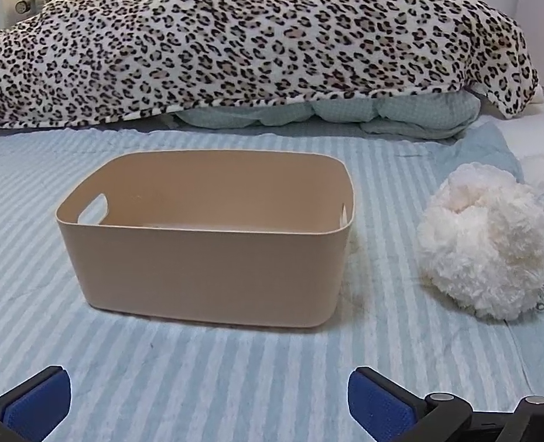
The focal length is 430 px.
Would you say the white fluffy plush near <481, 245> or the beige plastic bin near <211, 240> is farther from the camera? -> That's the white fluffy plush.
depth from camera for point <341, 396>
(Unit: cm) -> I'd estimate 35.5 centimetres.
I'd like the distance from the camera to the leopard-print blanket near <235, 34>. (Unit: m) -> Looks like 0.832 metres.
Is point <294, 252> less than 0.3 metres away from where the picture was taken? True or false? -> false
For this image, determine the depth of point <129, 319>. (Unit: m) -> Depth: 0.424 metres.
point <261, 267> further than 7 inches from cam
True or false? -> true
